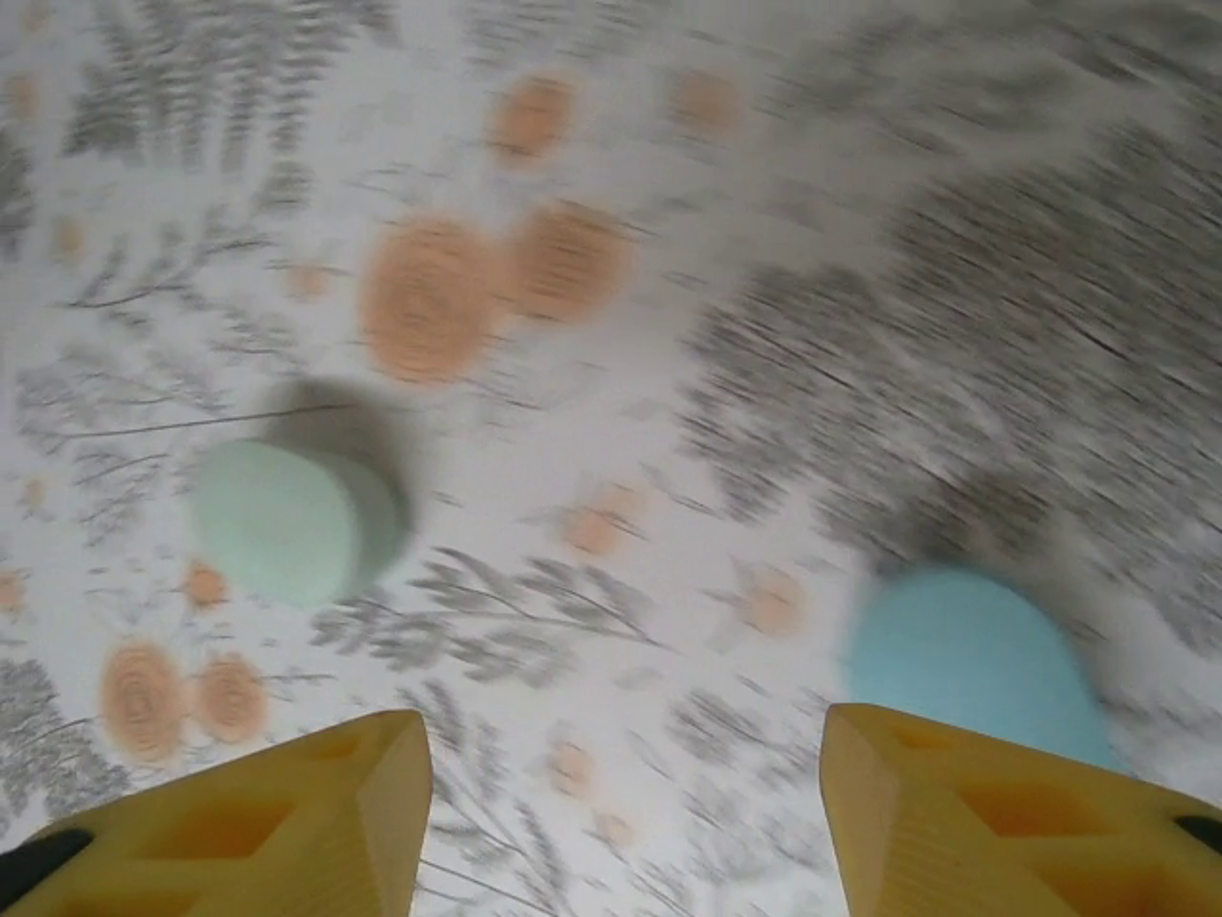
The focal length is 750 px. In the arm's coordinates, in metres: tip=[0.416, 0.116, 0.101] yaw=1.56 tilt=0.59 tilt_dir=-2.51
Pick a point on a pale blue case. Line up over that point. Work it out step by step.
Pale blue case: pixel (974, 660)
Spot straight below the gripper: (761, 618)
Offset right in the picture ≈ 0.044 m
Offset up in the picture ≈ -0.001 m
Picture right, in the arm's axes = (cos(yaw), sin(yaw)) = (cos(1.56), sin(1.56)) = (0.011, 1.000)
Picture up, in the arm's axes = (-sin(yaw), cos(yaw)) = (-1.000, 0.011)
Move = offset right × picture right + offset up × picture up = 0.044 × (0.011, 1.000) + (-0.001) × (-1.000, 0.011) = (0.001, 0.044) m
Goal = tip + move = (0.416, 0.116) + (0.001, 0.044) = (0.417, 0.160) m
Distance to move = √(0.001² + 0.044²) = 0.044 m
Already lined up (within 0.02 m)? 0.044 ≥ 0.02, so no
